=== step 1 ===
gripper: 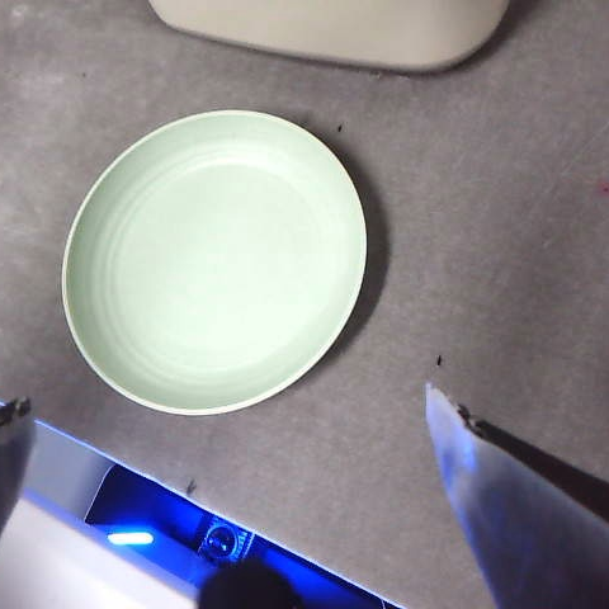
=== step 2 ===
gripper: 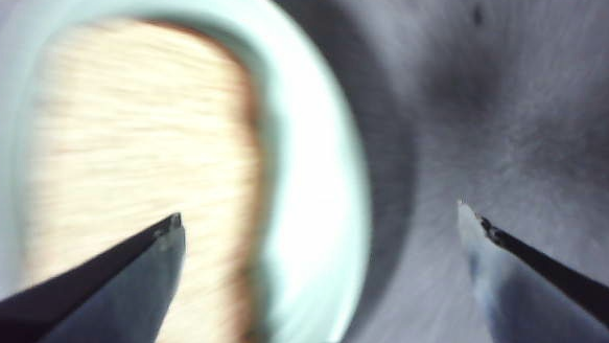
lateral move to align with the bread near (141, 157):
left 0.082 m
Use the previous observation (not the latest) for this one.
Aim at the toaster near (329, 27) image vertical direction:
up
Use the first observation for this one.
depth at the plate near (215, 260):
0.373 m
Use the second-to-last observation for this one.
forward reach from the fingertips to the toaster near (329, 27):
0.266 m
